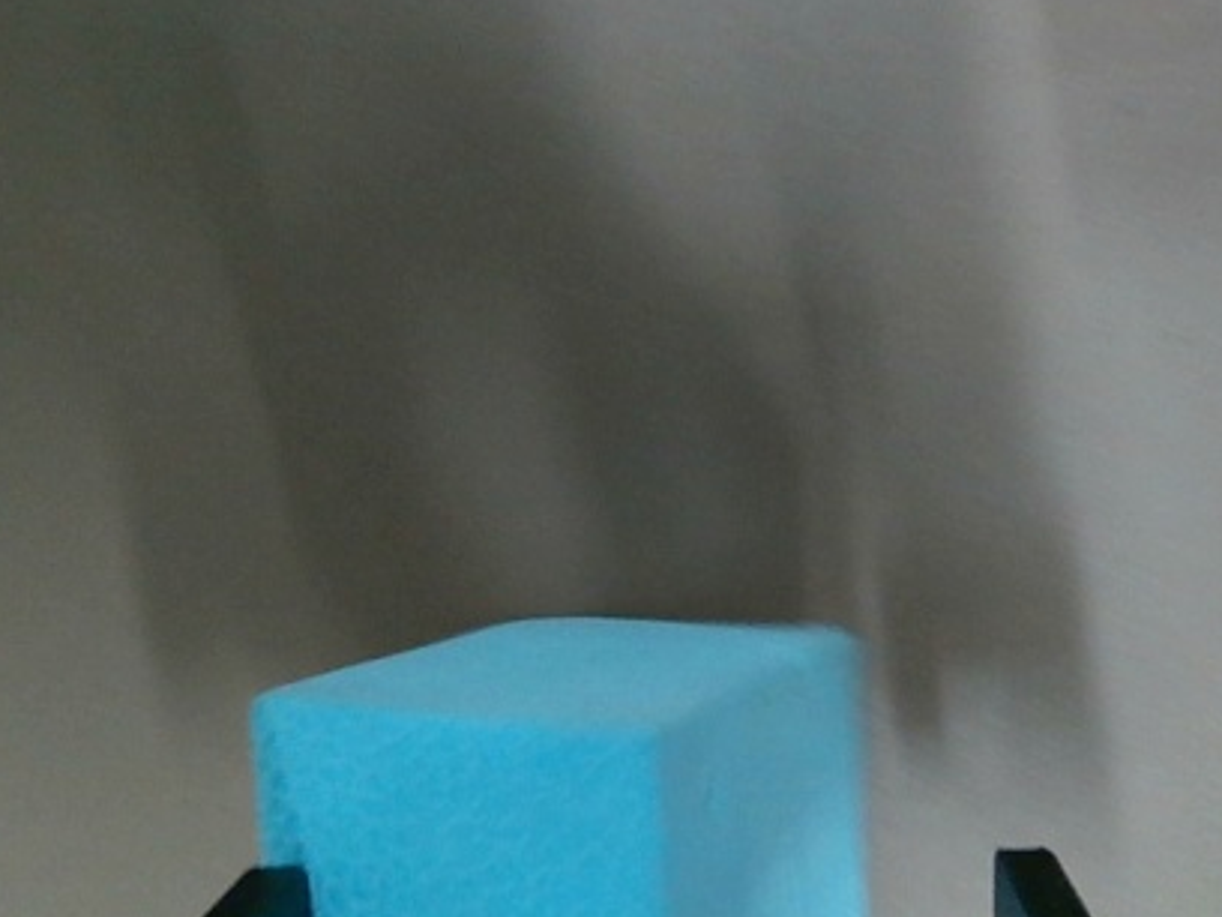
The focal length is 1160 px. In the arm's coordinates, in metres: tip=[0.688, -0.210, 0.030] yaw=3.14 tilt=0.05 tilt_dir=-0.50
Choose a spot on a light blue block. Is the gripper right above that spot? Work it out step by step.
Light blue block: at (570, 834)
Spot straight below the gripper: (659, 870)
Error right in the picture ≈ -0.006 m
Error up in the picture ≈ 0.020 m
Picture right, in the arm's axes = (cos(yaw), sin(yaw)) = (cos(3.14), sin(3.14)) = (-1.000, 0.002)
Picture up, in the arm's axes = (-sin(yaw), cos(yaw)) = (-0.002, -1.000)
Move = error right * picture right + error up * picture up = -0.006 * (-1.000, 0.002) + 0.020 * (-0.002, -1.000) = (0.006, -0.020) m
Goal = tip + move = (0.688, -0.210) + (0.006, -0.020) = (0.694, -0.230) m
Length of the move = sqrt(0.006^2 + (-0.020)^2) = 0.021 m
Lined up (within 0.02 m)? 0.021 >= 0.02, so no
